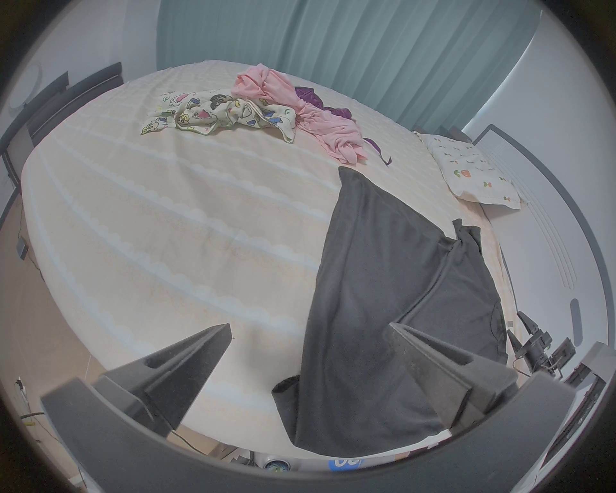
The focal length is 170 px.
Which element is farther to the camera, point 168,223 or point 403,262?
point 403,262

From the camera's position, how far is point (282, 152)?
0.288 metres

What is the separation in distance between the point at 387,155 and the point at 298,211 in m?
0.422

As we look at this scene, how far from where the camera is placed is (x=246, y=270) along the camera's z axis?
6.77 inches

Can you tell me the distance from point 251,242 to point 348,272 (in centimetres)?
12.6

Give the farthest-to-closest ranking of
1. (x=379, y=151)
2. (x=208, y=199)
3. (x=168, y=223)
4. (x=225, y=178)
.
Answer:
(x=379, y=151)
(x=225, y=178)
(x=208, y=199)
(x=168, y=223)

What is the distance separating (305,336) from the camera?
15.3cm

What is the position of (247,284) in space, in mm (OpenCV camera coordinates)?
(-62, 40, 165)

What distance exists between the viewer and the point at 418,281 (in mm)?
238

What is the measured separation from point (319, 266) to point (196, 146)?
29.6 cm

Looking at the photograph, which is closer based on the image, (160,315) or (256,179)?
(160,315)

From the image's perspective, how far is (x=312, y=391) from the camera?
126 mm

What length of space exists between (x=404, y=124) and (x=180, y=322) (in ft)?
5.839

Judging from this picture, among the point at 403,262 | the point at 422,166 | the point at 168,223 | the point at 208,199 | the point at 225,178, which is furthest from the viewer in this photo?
the point at 422,166

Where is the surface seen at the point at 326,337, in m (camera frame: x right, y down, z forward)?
(0.020, 0.093, 0.158)

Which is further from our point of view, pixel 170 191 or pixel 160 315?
pixel 170 191

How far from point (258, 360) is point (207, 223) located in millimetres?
160

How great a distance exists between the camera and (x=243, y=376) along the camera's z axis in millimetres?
122

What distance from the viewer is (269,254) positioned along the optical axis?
0.189m

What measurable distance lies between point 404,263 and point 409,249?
0.036 meters

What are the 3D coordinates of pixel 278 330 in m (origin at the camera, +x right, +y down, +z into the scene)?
(-0.029, 0.083, 0.152)

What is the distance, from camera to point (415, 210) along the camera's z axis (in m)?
0.345

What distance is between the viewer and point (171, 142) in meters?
0.222
